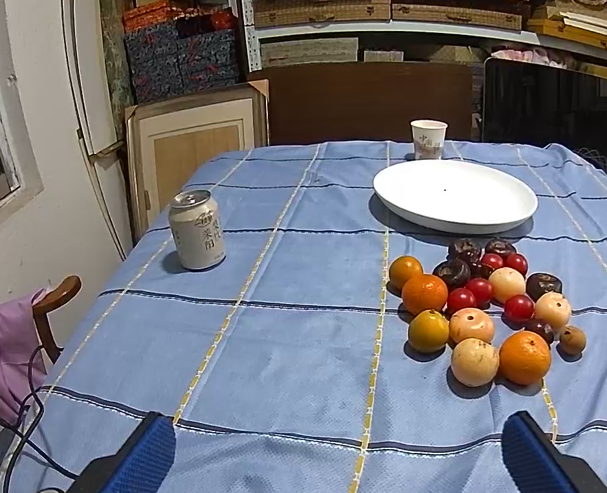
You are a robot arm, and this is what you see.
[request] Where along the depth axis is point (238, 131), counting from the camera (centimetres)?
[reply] I'd say 155.9 cm.
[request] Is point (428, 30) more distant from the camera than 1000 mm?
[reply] yes
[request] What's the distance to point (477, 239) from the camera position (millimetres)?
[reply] About 499 mm.
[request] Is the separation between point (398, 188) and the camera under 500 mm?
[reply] no
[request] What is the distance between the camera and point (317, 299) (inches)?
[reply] Looks like 16.6 in.
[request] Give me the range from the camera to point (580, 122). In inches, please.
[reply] 50.3 in.
